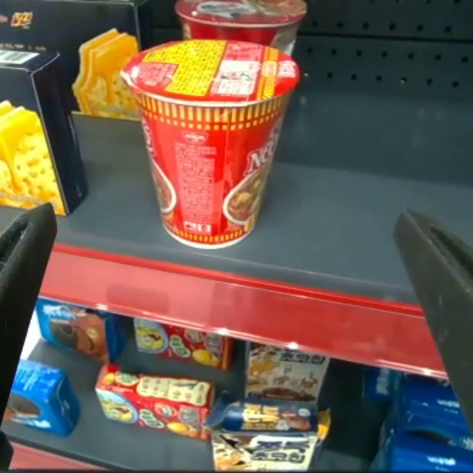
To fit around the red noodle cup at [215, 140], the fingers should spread 7.5 cm.
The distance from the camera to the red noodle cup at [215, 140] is 22.2 cm.
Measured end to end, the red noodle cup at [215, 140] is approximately 11.8 cm.
